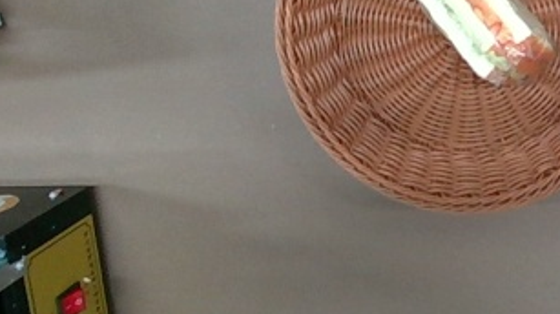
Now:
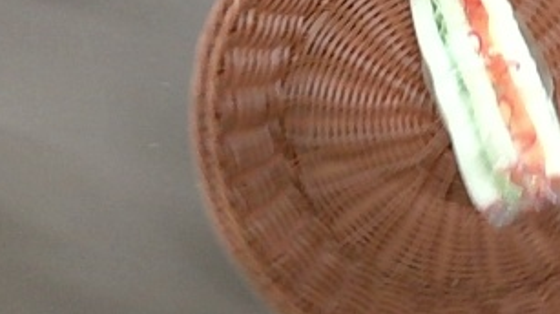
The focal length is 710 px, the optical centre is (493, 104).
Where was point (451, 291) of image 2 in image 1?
[502, 145]
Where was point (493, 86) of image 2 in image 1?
[466, 1]
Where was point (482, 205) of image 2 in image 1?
[488, 78]
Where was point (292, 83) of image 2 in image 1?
[344, 49]
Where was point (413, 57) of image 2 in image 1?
[414, 1]
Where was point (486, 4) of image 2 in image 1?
out of view
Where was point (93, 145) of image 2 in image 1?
[236, 140]
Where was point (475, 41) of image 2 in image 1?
out of view
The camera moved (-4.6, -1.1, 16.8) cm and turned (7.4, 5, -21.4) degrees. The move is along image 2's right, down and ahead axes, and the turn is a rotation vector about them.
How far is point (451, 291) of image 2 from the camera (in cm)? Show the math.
Same point in image 1: (502, 145)
Lens distortion: small
Corrected for the turn = (502, 145) rotated by (-7.4, -5, 21.4) degrees = (408, 225)
Shift in y = 225 - 291 = -66 px
Pixels from centre = 225 - 104 = 121 px
Depth = (focal length × move down - pixels from centre × move ahead) / shift = (710 × (-1.1) - 121 × 16.8) / (-66) = (-781 - 2032.8) / (-66) = -2813.8 / (-66) = 42.6 cm
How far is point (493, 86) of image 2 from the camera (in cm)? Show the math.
Same point in image 1: (466, 1)
Lens distortion: small
Corrected for the turn = (466, 1) rotated by (-7.4, -5, 21.4) degrees = (428, 77)
Shift in x = 428 - 493 = -65 px
Pixels from centre = 428 - 493 = -65 px
Depth = (focal length × move right - pixels from centre × move ahead) / shift = (710 × (-4.6) - (-65) × 16.8) / (-65) = (-3266 - (-1092)) / (-65) = -2174 / (-65) = 33.4 cm
